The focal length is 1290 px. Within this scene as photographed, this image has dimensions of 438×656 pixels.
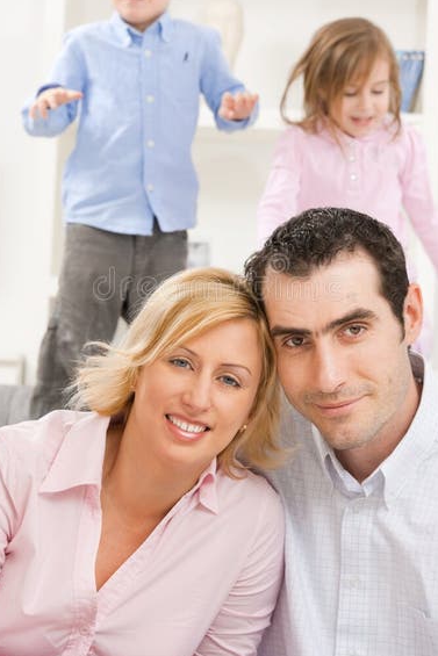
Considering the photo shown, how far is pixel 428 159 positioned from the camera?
400 centimetres

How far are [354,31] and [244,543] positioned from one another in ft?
5.74

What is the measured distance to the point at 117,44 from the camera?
3258 mm

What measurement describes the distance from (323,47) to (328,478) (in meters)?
1.65

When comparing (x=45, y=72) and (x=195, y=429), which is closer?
(x=195, y=429)

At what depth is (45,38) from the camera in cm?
411

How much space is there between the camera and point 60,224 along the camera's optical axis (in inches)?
172

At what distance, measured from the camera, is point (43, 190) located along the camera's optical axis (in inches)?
161

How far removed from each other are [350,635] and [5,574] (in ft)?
1.53

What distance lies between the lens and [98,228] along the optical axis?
322 cm

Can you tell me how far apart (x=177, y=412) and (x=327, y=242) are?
306 millimetres

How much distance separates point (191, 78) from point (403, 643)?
6.41ft

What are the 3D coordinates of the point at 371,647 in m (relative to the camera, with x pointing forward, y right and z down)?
(1.72, 0.20, 0.42)

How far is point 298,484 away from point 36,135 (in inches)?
62.2

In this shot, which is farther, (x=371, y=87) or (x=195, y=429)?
(x=371, y=87)

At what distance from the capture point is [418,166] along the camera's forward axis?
3380 millimetres

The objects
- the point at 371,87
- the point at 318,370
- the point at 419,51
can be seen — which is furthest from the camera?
the point at 419,51

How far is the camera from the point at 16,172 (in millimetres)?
4446

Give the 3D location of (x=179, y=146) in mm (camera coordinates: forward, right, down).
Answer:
(3297, -102, -466)

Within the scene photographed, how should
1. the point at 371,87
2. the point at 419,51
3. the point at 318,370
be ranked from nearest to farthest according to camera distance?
the point at 318,370, the point at 371,87, the point at 419,51

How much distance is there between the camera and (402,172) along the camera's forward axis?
338cm

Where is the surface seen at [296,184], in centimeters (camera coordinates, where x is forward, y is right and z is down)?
(325, 20, -36)

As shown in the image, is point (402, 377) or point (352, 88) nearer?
point (402, 377)
